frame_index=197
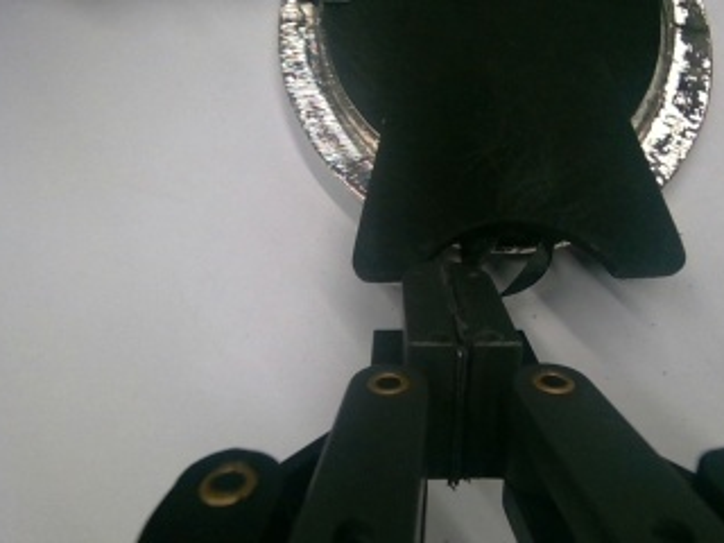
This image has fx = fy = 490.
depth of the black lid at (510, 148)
Approximately 11.5 cm
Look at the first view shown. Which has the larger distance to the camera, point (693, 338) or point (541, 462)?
Point (693, 338)
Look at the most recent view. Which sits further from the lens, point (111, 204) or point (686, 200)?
Point (111, 204)
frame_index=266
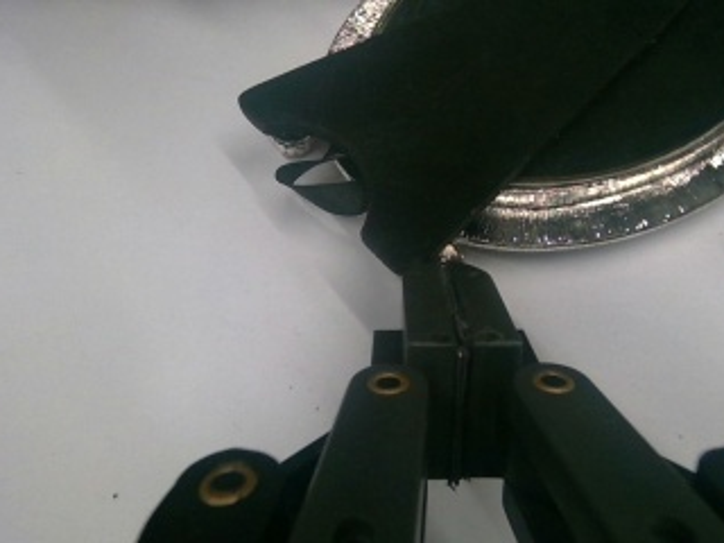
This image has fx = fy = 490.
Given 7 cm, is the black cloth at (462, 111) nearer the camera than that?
No
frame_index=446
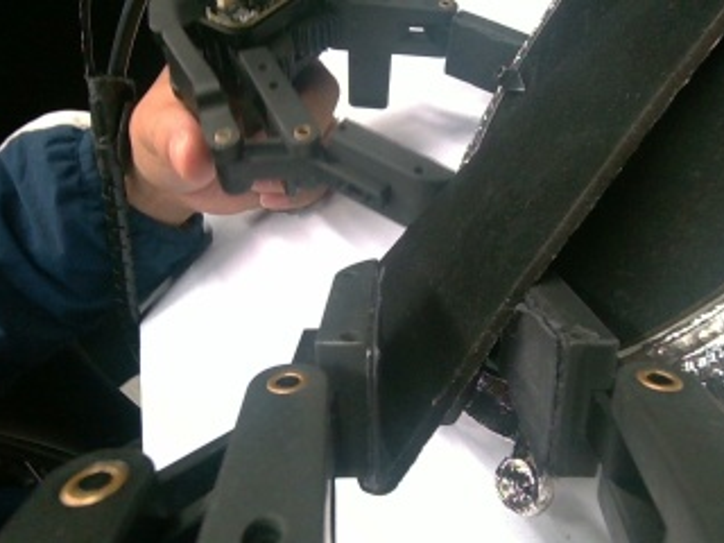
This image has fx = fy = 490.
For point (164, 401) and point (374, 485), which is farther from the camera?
Point (164, 401)
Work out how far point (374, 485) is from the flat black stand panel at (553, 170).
Approximately 6.2 cm
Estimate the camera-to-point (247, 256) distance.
Approximately 26.8 cm
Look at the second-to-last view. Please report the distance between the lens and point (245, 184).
Approximately 13.6 cm
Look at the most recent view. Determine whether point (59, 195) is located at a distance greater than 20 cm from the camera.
Yes
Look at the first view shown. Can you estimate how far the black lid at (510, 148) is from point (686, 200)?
Approximately 4.9 cm
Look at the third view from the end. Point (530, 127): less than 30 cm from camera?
Yes
